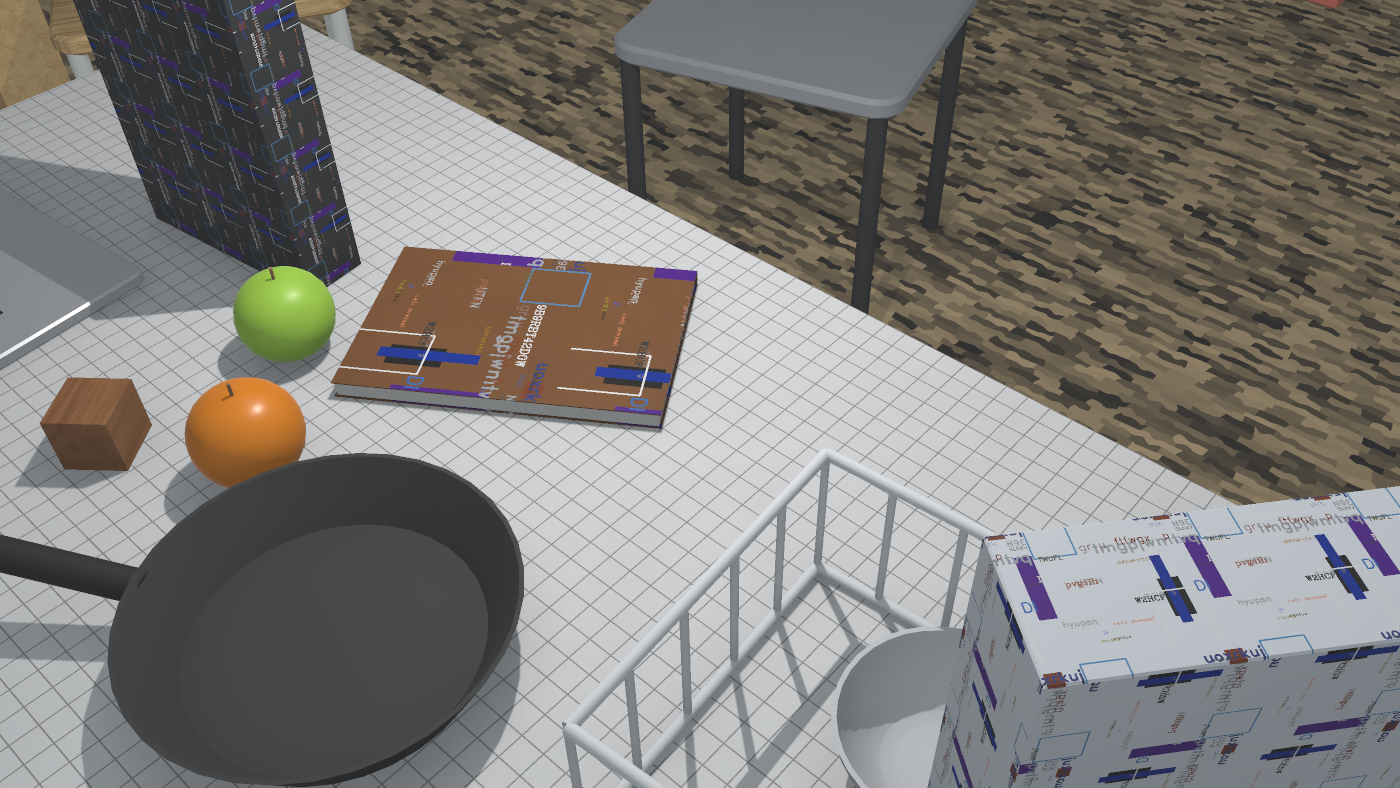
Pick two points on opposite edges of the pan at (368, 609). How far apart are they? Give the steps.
True size ≈ 23.8 cm
Opposite edges: (109, 673), (523, 571)
Apparent size = √((523 - 109)² + (673 - 571)²) = 426 px
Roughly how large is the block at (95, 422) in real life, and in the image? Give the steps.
True size ≈ 6.4 cm
Opposite edges: (94, 469), (97, 378)
Apparent size = √((97 - 94)² + (469 - 378)²) = 91 px
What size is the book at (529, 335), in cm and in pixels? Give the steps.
True size ≈ 24.9 cm
Opposite edges: (365, 319), (680, 350)
Apparent size = √((680 - 365)² + (350 - 319)²) = 317 px
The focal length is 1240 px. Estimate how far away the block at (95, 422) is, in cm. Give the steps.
Distance = focal length · true size / apparent size = 1240 · 6.4 / 91 = 87.2 cm
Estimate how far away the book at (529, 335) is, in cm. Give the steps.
Distance = focal length · true size / apparent size = 1240 · 24.9 / 317 = 97.4 cm
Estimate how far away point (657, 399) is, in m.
0.897
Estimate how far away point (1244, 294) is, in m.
2.060
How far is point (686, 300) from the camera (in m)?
0.979
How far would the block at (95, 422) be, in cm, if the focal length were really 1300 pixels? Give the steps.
Distance = focal length · true size / apparent size = 1300 · 6.4 / 91 = 91.4 cm
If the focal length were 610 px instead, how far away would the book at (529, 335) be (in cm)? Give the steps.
Distance = focal length · true size / apparent size = 610 · 24.9 / 317 = 47.9 cm
